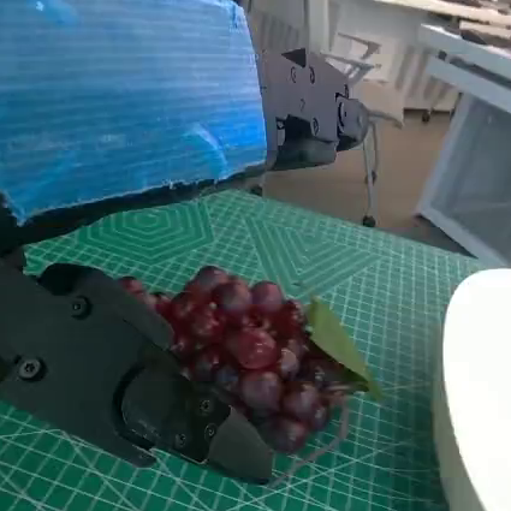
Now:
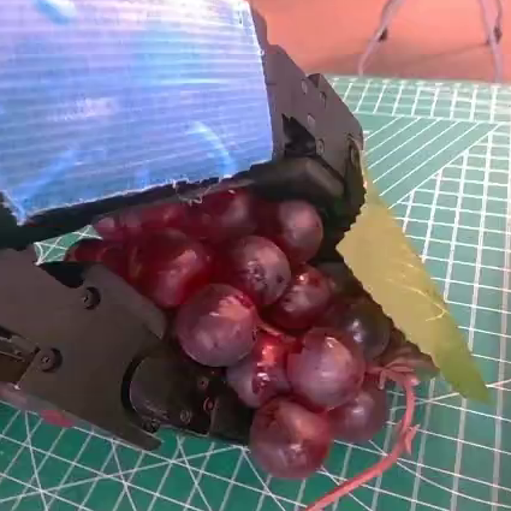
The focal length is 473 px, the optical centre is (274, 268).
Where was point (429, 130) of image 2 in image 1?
[344, 252]
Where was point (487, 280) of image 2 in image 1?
[374, 341]
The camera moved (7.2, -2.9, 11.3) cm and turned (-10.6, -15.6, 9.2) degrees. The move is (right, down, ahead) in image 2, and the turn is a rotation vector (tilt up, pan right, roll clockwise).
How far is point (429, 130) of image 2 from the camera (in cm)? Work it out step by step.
Same point in image 1: (344, 252)
Lens distortion: small
With the camera's turn undone = (344, 252) rotated by (10.6, 15.6, -9.2) degrees = (477, 134)
Parallax in x = 477 − 429 = 48 px
Pixels from centre = 477 − 274 = 203 px
Depth = (focal length × move right − pixels from centre × move ahead) / parallax = (473 × 7.2 − 203 × 11.3) / 48 = (3405.6 − 2293.9) / 48 = 1111.7 / 48 = 23.2 cm
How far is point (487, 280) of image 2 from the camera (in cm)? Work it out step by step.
Same point in image 1: (374, 341)
Lens distortion: small
With the camera's turn undone = (374, 341) rotated by (10.6, 15.6, -9.2) degrees = (523, 226)
Parallax in y = 226 − 280 = -54 px
Pixels from centre = 226 − 268 = -42 px
Depth = (focal length × move down − pixels from centre × move ahead) / parallax = (473 × (-2.9) − (-42) × 11.3) / (-54) = (-1371.7 − (-474.6)) / (-54) = -897.1 / (-54) = 16.6 cm
